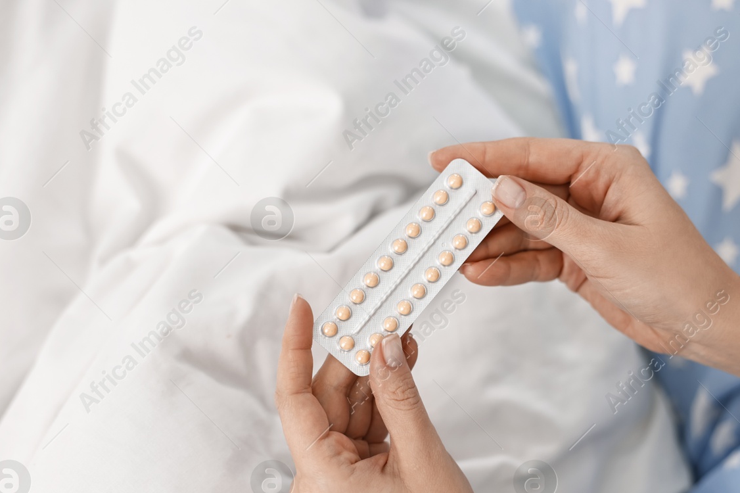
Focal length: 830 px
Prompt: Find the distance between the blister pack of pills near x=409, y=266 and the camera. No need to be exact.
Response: Roughly 34 centimeters

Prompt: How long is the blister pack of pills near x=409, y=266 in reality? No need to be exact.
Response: Roughly 10 centimeters

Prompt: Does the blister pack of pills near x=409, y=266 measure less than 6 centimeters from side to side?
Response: Yes

